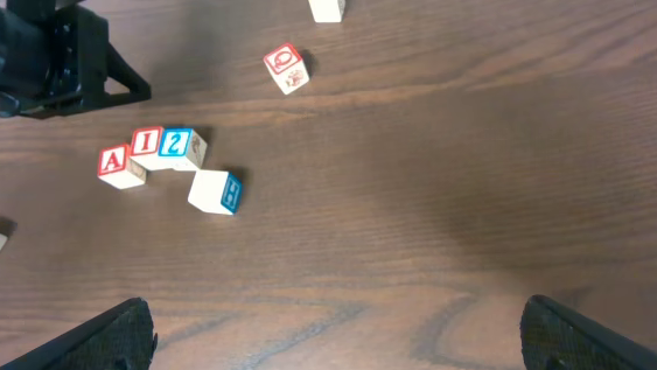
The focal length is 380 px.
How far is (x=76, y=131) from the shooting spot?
1.381ft

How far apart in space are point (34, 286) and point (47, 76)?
20.6cm

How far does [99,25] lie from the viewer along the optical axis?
28.4 cm

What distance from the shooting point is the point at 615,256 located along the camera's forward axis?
266 millimetres

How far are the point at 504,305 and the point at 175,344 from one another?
0.257 m

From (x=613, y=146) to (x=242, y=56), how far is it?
1.178 ft

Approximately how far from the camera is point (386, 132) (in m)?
0.343

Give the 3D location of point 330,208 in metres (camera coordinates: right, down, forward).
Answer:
(0.002, 0.020, 0.325)

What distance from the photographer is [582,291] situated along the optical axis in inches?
10.32

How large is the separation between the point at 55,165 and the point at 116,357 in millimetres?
414

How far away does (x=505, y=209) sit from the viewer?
0.295 metres

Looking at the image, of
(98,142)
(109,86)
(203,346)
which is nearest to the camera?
(203,346)

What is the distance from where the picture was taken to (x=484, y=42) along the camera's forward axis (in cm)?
36.0

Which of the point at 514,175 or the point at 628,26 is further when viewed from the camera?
the point at 628,26

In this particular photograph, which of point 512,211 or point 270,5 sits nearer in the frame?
point 512,211

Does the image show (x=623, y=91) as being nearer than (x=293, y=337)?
No

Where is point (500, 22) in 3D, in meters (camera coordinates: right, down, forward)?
(0.167, -0.158, 0.365)

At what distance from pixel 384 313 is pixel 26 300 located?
330 millimetres

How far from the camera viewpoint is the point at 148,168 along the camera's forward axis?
0.377 meters

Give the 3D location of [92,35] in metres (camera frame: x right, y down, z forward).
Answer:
(-0.174, -0.110, 0.278)

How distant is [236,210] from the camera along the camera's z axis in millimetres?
342

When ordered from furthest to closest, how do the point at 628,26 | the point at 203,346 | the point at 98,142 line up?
the point at 98,142 → the point at 628,26 → the point at 203,346

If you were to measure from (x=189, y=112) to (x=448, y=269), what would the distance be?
297mm
